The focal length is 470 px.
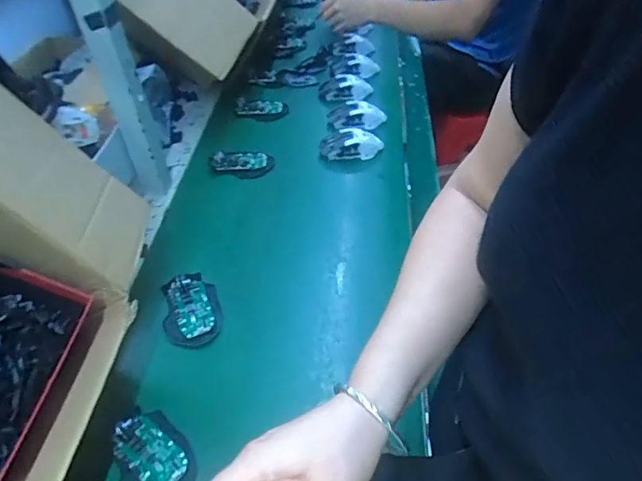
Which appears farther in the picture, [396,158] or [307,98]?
[307,98]

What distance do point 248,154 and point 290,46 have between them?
0.471 m

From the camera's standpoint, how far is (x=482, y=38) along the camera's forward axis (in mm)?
1302

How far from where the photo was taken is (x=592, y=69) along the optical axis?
0.729ft

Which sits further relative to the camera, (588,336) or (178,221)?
(178,221)

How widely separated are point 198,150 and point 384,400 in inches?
27.92

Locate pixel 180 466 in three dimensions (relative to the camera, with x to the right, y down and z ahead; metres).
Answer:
(-0.145, 0.234, 0.491)

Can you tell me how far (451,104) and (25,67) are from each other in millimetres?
1141

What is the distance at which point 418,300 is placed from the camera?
0.341m

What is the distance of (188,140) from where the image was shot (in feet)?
3.095

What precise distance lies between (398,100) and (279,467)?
0.891 m

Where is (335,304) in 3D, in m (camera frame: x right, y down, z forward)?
(0.020, 0.086, 0.641)

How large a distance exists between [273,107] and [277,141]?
12.3 cm

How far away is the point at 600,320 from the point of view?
0.692 ft

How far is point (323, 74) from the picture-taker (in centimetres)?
108.8

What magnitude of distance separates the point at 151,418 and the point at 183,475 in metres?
0.076

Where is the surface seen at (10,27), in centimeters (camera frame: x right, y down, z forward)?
(-62.1, -42.7, 94.9)

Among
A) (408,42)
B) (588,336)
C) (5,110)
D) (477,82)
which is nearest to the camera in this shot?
(588,336)

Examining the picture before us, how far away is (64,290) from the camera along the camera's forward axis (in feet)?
1.587

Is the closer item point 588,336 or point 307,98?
point 588,336

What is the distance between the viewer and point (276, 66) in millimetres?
1126

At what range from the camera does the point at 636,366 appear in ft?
0.654

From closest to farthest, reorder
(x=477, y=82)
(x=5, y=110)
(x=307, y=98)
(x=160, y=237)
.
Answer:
(x=5, y=110) < (x=160, y=237) < (x=307, y=98) < (x=477, y=82)
